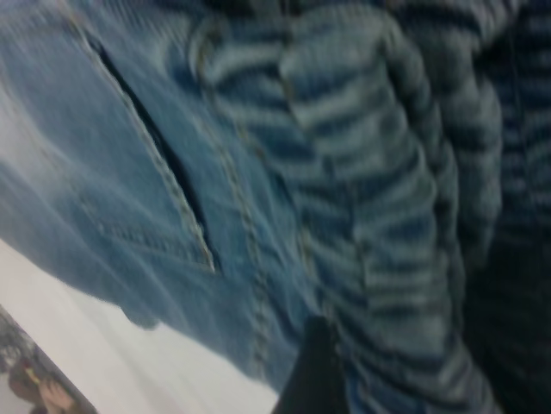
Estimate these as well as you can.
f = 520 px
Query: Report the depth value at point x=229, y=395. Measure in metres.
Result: 0.415 m.
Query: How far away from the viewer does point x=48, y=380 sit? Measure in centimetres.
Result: 214.2 cm.
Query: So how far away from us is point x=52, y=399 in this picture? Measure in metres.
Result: 2.276 m.
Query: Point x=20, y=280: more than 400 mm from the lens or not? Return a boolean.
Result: True
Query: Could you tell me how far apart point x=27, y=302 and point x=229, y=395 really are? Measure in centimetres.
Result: 45.8 cm.
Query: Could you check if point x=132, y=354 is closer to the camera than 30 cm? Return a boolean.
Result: False
